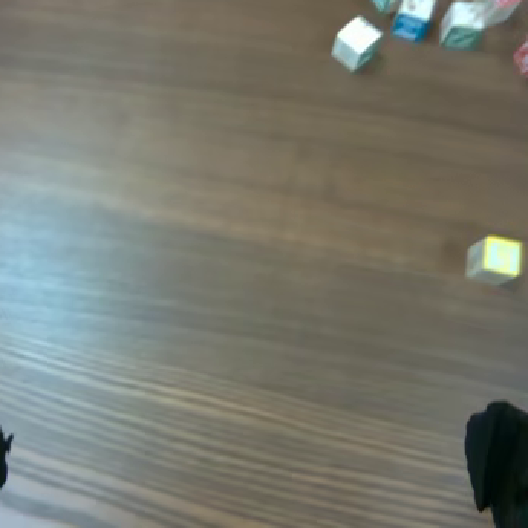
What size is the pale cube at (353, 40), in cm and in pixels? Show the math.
True size ≈ 3.8 cm
Endpoints: (342, 29), (370, 57)
Size in pixels = √((370 - 342)² + (57 - 29)²) = 40 px
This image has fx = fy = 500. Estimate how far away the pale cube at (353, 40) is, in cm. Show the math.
Distance from the camera = focal length × true size / size in pixels = 500 × 3.8 / 40 = 47.5 cm
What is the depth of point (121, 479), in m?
0.38
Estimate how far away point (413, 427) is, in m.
0.39
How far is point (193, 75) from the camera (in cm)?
48.5
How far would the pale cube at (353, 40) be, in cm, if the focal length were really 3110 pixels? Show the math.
Distance from the camera = focal length × true size / size in pixels = 3110 × 3.8 / 40 = 295.4 cm
